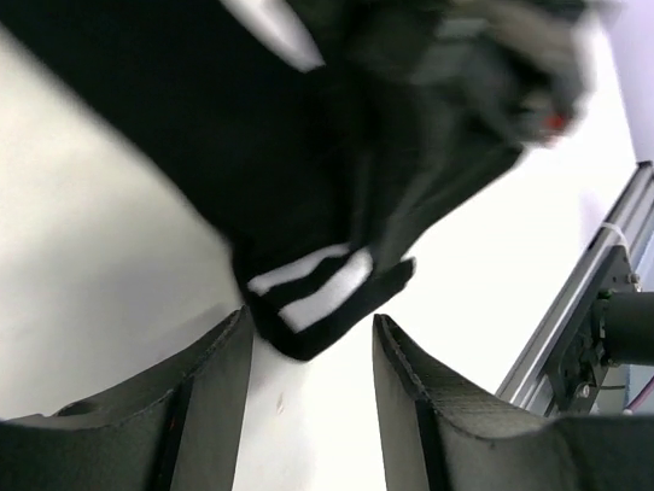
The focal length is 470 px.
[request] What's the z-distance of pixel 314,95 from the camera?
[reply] Along the camera's viewing axis, pixel 314,95 is 22.1 centimeters out.
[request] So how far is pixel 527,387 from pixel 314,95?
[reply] Taking depth into account, pixel 527,387 and pixel 314,95 are 25.7 centimeters apart.
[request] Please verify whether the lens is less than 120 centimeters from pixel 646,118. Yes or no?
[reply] yes
